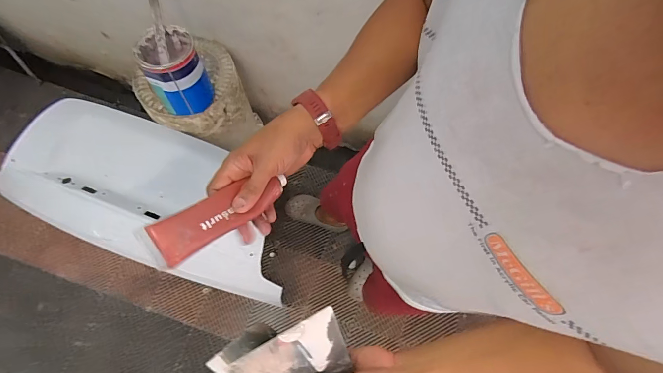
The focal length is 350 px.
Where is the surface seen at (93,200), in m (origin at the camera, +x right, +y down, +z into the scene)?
(-0.743, 0.044, 1.082)

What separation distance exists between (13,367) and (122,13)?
1.371m

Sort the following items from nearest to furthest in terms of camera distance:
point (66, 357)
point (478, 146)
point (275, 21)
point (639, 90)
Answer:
point (639, 90) < point (478, 146) < point (275, 21) < point (66, 357)

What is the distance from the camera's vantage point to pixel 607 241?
205mm

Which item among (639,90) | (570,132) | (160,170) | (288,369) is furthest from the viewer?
(160,170)

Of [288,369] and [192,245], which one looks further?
[288,369]

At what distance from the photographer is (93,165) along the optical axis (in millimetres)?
1130

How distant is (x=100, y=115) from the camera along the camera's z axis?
3.820ft

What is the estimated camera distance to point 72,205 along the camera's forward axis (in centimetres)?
109.8

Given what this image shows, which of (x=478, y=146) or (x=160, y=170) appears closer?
(x=478, y=146)

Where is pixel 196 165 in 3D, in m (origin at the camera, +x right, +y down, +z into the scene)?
(-0.433, -0.068, 1.111)

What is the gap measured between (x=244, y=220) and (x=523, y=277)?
289 mm

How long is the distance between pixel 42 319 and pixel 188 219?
4.949 ft

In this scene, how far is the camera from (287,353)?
1.414 ft

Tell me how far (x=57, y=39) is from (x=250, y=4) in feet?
3.570

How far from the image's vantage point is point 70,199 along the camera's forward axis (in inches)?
43.22

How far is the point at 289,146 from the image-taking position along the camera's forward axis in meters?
0.400

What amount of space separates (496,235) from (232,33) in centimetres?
112.3

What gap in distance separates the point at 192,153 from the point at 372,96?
0.847m

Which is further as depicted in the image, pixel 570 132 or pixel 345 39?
pixel 345 39

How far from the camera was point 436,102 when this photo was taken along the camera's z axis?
29.5cm

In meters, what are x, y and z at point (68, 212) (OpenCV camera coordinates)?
(-0.843, 0.082, 1.107)

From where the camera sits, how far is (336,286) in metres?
1.446
